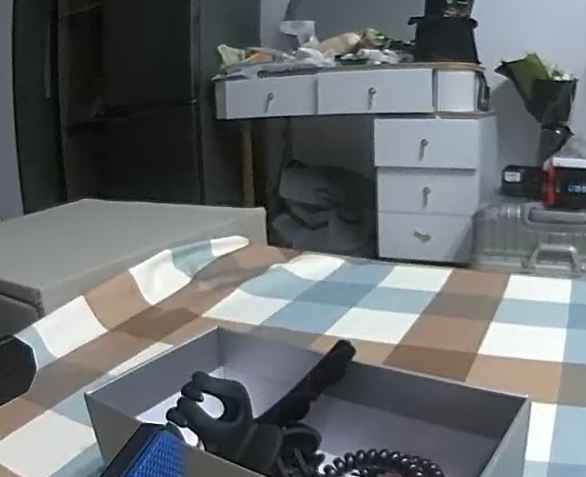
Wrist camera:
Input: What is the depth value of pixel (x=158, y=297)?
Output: 56 cm
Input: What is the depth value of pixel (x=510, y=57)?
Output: 192 cm
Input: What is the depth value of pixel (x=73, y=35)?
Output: 240 cm
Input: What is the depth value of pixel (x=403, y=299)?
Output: 52 cm
